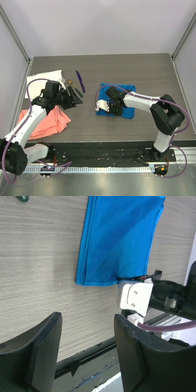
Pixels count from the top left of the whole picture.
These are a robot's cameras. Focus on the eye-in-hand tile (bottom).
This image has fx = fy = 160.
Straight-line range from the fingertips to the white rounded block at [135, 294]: 11.2 centimetres.
